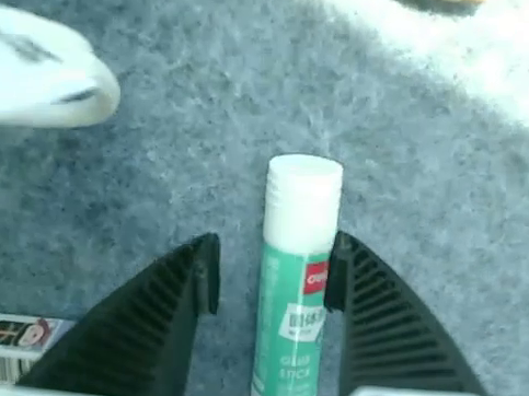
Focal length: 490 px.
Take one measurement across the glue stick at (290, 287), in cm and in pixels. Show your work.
Physical size ~ 1.8 cm
Edges: (261, 285), (324, 290)
Size in the image = sqrt((324 - 261)**2 + (290 - 285)**2) = 63 px
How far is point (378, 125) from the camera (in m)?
0.14
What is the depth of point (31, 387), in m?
0.08
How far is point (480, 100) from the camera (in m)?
0.14
